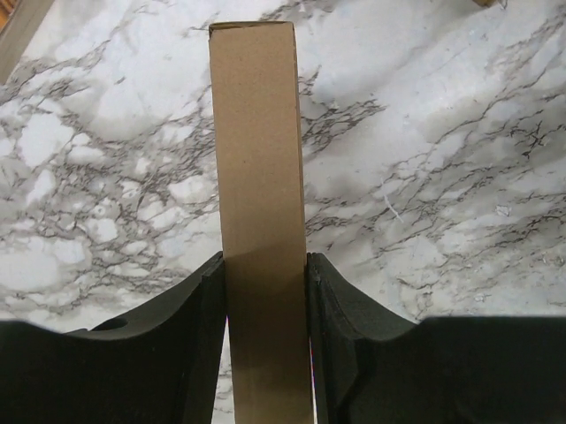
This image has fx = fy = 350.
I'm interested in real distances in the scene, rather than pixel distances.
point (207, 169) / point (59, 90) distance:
5.9 inches
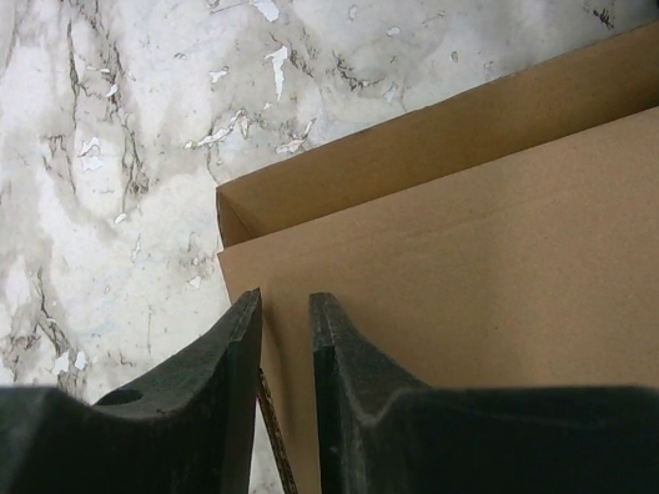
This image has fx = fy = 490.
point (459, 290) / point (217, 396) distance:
3.3 inches
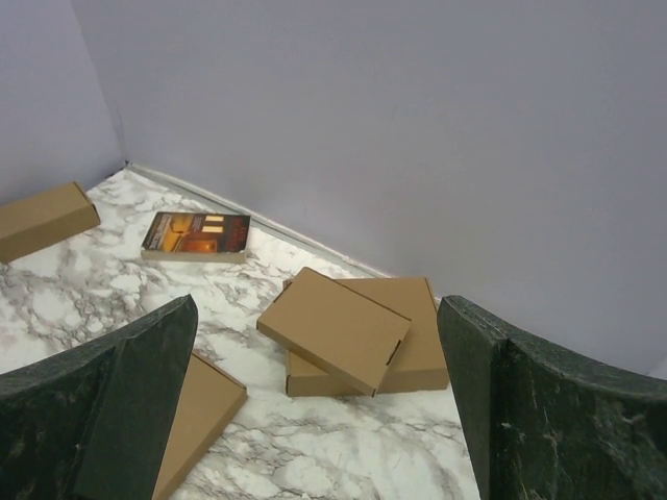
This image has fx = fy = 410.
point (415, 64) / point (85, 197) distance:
26.8 inches
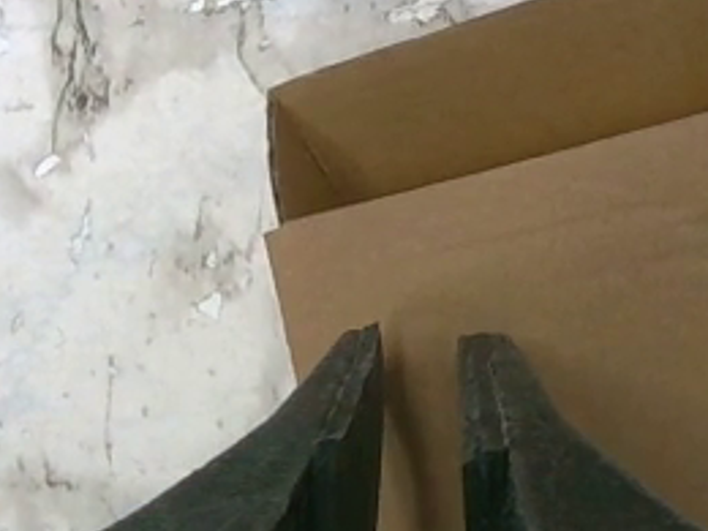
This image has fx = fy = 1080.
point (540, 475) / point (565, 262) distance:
2.3 inches
